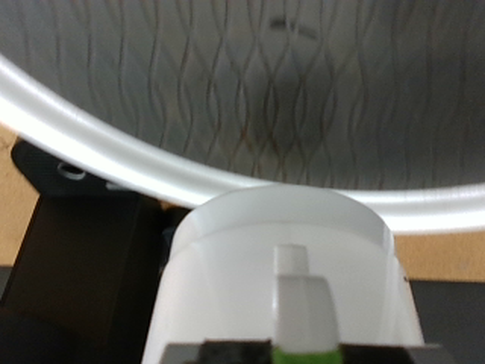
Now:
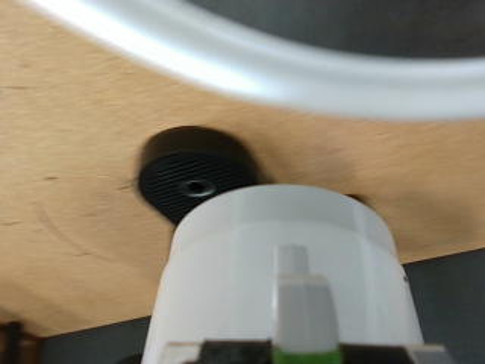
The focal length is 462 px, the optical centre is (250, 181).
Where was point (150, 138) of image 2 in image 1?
hidden
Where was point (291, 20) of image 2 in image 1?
[133, 126]
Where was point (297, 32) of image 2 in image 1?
[136, 134]
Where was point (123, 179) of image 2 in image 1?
[2, 141]
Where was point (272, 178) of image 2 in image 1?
hidden
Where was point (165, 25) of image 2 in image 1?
[35, 107]
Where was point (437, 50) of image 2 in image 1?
[231, 170]
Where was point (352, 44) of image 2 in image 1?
[175, 151]
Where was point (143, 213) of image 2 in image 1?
[15, 175]
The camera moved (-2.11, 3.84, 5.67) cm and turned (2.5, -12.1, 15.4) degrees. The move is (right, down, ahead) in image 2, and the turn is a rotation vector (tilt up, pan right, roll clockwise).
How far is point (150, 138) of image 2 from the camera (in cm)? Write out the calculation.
Match in image 1: hidden, so can't triangulate
Depth by eye ≈ 42.9 cm
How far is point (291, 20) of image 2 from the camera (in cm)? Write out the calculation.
Match in image 1: (133, 126)
Lens distortion: small
With the camera's turn undone = (133, 126) rotated by (-2.5, 12.1, -15.4) degrees = (225, 167)
Parallax in y = 167 - 20 = 147 px
Pixels from centre = 167 - 181 = -14 px
Depth = (focal length · move down - pixels from centre · move ahead) / parallax = (462 · 3.84 - (-14) · 5.67) / 147 = (1774.08 - (-79.38)) / 147 = 1853.46 / 147 = 12.6 cm
